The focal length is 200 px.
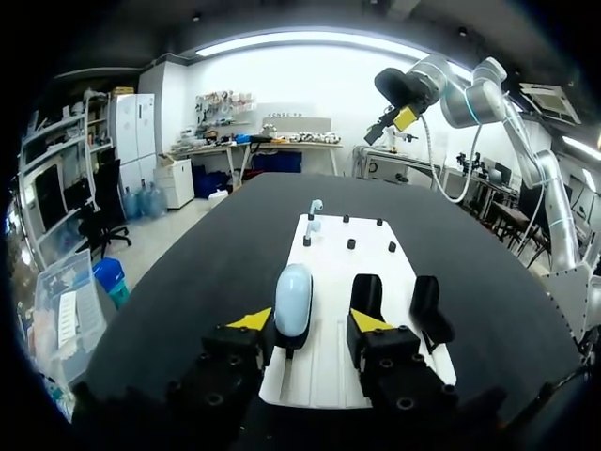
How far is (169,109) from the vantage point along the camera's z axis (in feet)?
7.018

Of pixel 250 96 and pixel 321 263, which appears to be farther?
pixel 250 96

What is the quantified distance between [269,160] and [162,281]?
264.9 centimetres

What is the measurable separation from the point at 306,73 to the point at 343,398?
3381mm

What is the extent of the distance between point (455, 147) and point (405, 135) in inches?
51.72

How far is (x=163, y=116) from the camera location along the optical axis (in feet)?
6.832

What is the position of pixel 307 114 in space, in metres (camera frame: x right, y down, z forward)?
(-0.104, -1.841, 2.575)

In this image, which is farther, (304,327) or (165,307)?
(165,307)

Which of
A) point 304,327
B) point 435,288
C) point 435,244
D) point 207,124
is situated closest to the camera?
point 304,327

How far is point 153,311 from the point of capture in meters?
0.153

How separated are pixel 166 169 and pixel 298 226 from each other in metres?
2.549

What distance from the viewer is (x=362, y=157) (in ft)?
7.545

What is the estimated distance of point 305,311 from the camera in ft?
0.419

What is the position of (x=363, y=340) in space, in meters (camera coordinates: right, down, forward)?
(0.021, 0.045, 0.076)

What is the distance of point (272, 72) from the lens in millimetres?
2260

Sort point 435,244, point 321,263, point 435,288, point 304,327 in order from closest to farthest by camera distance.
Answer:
point 304,327 < point 435,288 < point 321,263 < point 435,244

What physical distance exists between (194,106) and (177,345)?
12.903 ft

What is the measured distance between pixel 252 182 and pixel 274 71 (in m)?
2.973

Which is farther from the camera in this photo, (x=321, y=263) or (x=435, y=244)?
(x=435, y=244)

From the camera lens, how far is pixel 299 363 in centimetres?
12.8

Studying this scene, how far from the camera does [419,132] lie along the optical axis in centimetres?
247.1

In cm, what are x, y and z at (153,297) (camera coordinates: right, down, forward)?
(-19.0, 7.2, 16.9)

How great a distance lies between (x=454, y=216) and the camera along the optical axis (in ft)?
1.463
